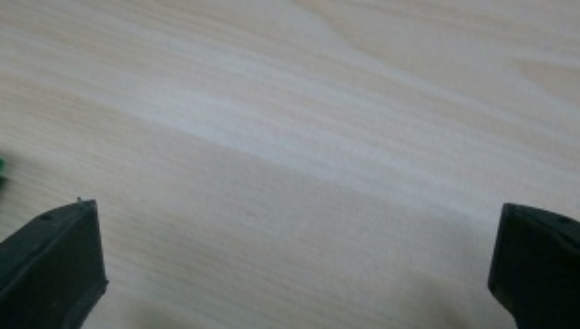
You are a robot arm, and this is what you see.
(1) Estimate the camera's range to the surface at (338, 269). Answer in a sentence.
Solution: The surface at (338, 269) lies at roughly 11.0 centimeters from the camera.
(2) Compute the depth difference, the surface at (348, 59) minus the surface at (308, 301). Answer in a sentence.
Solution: The depth of the surface at (348, 59) exceeds that of the surface at (308, 301) by 3.9 centimeters.
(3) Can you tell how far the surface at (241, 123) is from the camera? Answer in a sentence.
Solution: Looking through the camera, the surface at (241, 123) is about 13.2 centimeters away.
